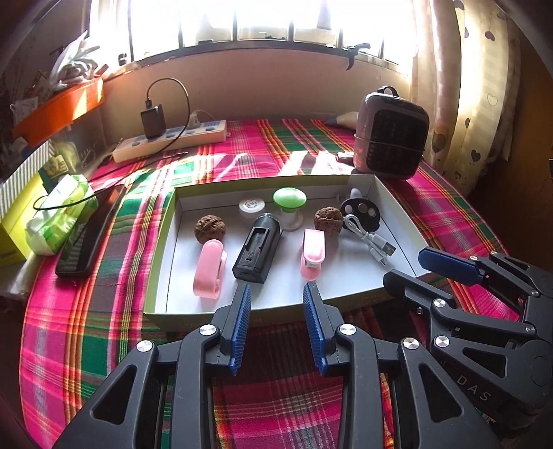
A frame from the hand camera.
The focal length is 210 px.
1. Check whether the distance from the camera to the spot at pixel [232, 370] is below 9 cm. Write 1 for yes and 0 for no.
1
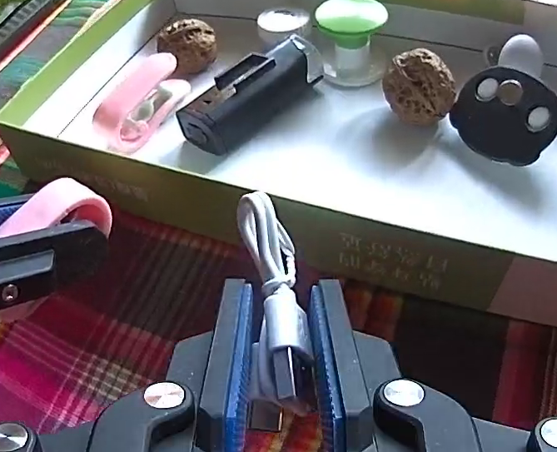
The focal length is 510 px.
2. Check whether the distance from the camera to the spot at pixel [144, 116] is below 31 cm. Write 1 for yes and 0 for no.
1
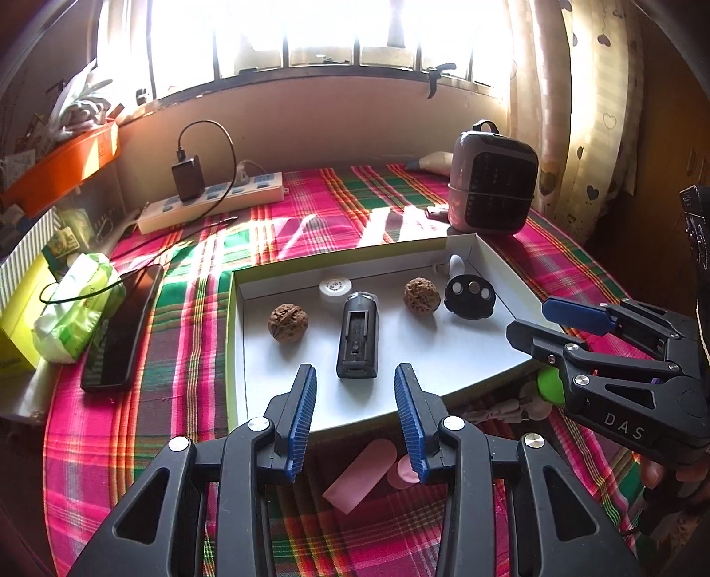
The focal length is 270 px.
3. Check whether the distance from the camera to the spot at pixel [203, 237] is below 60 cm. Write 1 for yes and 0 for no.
1
